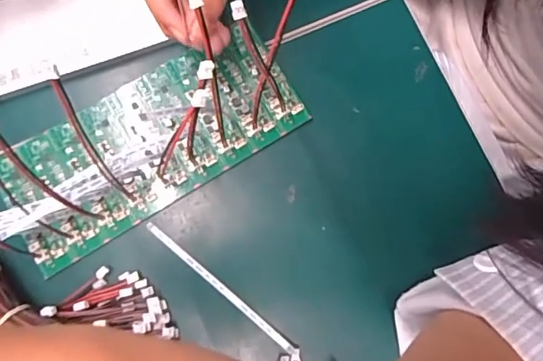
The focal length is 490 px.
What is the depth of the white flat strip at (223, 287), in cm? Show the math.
Edges: (148, 223), (296, 353)
Real size ≈ 12.5 cm
Size in pixels = sqrt((296 - 148)^2 + (353 - 223)^2) = 197 px
Depth = focal length * real size / size in pixels = 490 * 12.5 / 197 = 31.1 cm
